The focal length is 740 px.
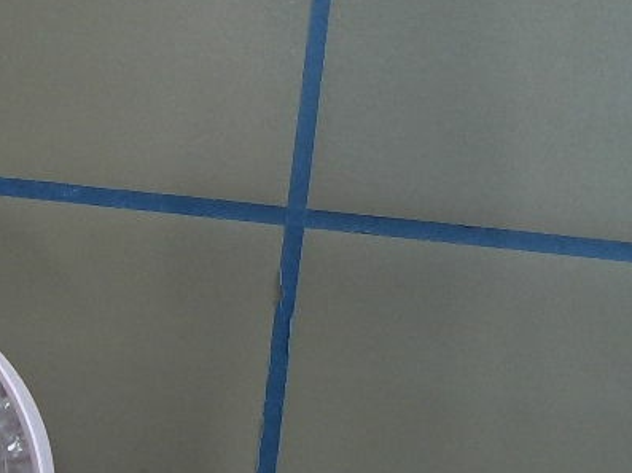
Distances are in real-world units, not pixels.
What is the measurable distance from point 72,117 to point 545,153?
0.252 m

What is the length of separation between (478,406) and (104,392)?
0.631 feet

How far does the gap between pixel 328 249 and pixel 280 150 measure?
0.193 ft

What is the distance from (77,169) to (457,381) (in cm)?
22.9

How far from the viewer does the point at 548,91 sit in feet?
1.335

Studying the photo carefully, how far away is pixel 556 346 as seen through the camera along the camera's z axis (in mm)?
385

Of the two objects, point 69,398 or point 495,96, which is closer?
point 69,398

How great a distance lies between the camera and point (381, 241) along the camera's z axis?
1.280ft

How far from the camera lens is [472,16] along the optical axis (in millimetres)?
412

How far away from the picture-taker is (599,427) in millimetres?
379

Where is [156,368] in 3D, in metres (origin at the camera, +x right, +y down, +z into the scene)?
(-0.083, 0.069, 0.374)

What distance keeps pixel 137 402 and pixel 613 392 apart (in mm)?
243

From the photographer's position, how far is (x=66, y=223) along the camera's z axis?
384 millimetres

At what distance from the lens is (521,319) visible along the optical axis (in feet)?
1.269

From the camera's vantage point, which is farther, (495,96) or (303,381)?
(495,96)

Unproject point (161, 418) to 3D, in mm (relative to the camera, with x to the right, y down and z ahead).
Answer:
(-79, 94, 370)

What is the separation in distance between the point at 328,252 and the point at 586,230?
13.4 cm

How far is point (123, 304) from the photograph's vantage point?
0.379 m

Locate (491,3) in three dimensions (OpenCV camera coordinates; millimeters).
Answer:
(93, -125, 414)

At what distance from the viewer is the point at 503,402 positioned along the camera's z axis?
37.9cm

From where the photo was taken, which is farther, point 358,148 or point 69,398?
point 358,148
